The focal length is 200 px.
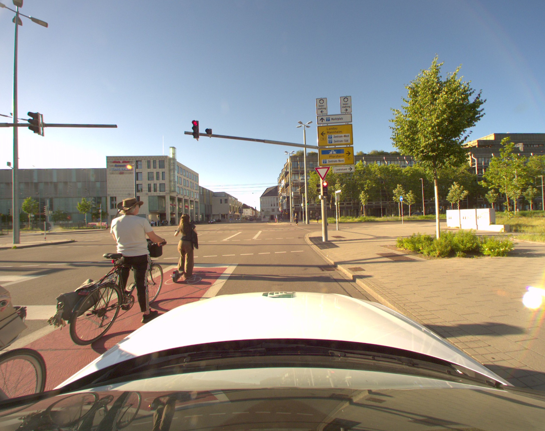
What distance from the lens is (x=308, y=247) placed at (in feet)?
30.8

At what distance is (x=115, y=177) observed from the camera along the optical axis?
60.5 meters

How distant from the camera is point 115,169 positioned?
2371 inches

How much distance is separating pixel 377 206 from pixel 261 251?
6904cm

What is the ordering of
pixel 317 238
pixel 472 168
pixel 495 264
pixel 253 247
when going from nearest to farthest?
pixel 495 264 < pixel 253 247 < pixel 317 238 < pixel 472 168

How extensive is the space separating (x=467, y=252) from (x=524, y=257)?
1.14 metres

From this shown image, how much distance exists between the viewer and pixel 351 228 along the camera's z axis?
19.6 meters

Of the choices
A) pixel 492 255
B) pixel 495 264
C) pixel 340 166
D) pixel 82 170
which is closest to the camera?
pixel 495 264

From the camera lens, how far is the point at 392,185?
183 ft

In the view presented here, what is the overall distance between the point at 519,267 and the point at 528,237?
18.0 ft

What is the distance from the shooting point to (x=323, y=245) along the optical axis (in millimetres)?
9609

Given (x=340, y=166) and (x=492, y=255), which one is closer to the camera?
(x=492, y=255)

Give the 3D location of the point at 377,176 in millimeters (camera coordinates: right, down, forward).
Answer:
(30206, -11124, 60867)

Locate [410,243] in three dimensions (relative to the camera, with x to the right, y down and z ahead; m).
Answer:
(4.83, 1.03, 7.34)

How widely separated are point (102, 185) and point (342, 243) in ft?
246

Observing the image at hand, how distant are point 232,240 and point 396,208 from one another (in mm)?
71956

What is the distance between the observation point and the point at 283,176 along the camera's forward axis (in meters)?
69.7

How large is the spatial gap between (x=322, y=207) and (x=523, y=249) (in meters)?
61.0

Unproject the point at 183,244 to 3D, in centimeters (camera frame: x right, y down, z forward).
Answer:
(-230, 74, 505)

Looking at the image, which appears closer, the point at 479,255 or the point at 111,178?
the point at 479,255

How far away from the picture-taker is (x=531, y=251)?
238 inches

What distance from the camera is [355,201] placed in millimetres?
70730
